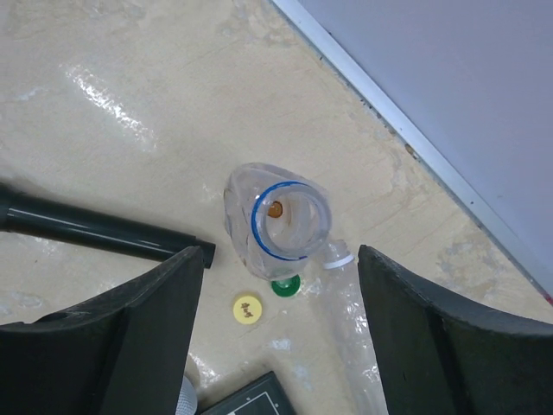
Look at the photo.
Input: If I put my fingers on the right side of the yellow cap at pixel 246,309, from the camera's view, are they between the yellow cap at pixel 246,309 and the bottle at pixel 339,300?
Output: yes
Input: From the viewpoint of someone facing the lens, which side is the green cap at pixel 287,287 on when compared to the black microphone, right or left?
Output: left
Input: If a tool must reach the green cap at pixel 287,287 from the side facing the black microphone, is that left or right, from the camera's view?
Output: left
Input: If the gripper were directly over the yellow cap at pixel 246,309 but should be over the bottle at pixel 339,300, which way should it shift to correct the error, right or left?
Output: right
